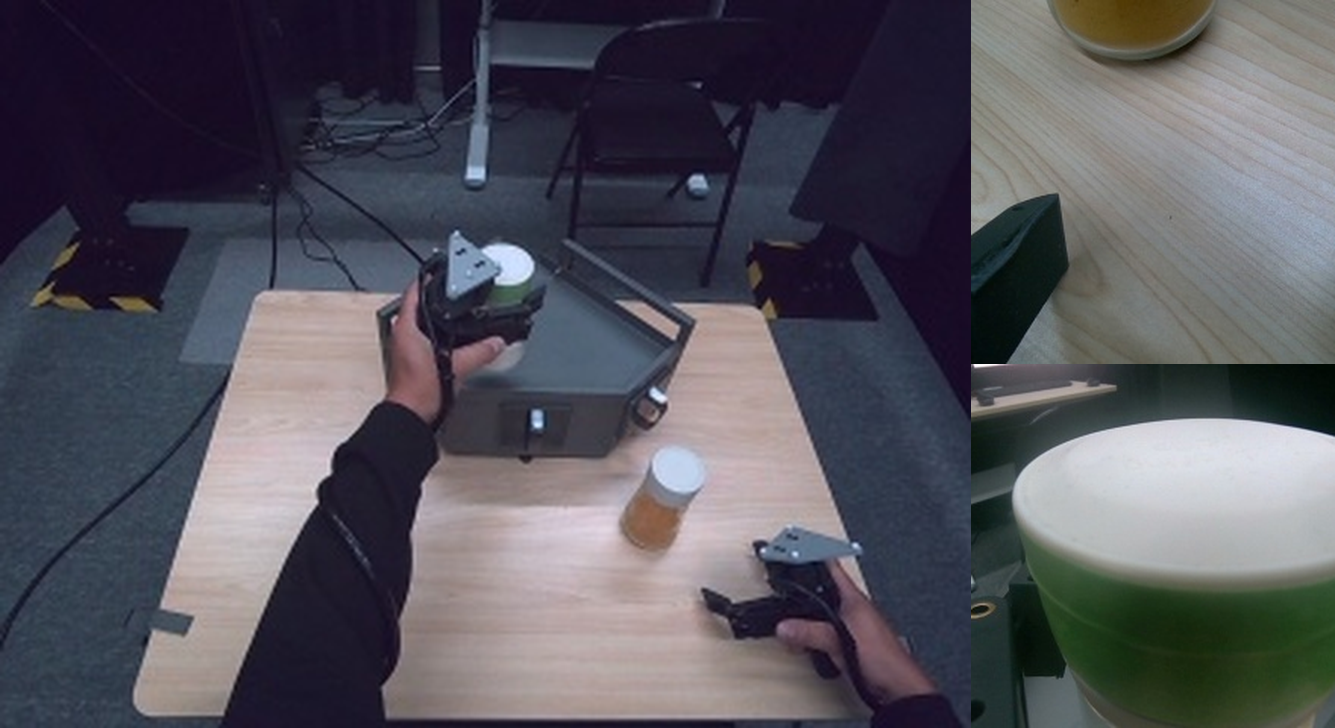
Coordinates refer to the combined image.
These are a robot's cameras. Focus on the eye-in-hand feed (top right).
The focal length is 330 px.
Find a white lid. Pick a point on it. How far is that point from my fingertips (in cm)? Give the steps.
Where the fingertips would meet: at (1219, 207), depth ≈ 11.2 cm
White lid: at (1131, 23), depth ≈ 10.4 cm
Forward = object depth - fingertip depth = 10.4 - 11.2 = -0.8 cm
Right of the fingertips ≈ -2.8 cm
Down from the fingertips ≈ -5.9 cm
Total distance = √(forward² + right² + down²) = √((-0.8)² + (-2.8)² + (-5.9)²) = 6.6 cm
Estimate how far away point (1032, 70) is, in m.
0.125
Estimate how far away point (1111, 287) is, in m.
0.090
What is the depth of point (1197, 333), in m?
0.085
